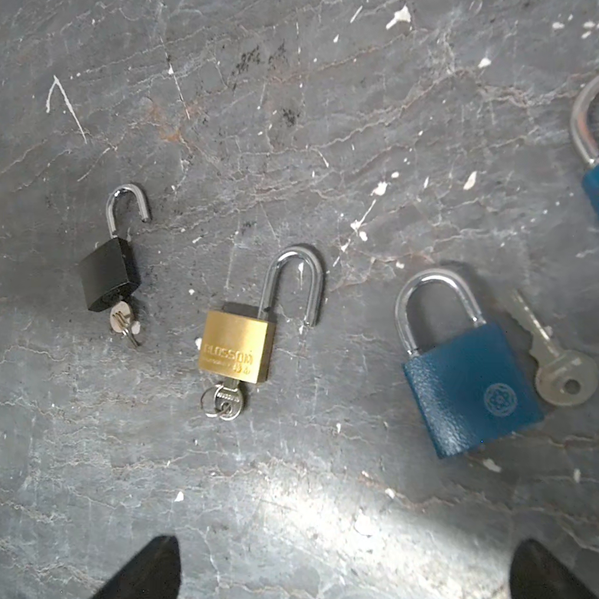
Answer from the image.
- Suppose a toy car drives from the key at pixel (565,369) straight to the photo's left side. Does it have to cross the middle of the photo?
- Yes
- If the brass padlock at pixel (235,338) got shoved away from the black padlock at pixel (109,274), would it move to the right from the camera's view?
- Yes
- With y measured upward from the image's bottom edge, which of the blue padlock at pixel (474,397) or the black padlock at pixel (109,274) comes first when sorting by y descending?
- The black padlock
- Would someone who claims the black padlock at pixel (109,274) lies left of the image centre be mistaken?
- No
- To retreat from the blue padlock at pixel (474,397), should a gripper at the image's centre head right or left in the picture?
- Left
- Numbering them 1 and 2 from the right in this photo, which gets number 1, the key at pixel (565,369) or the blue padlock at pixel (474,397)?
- The key
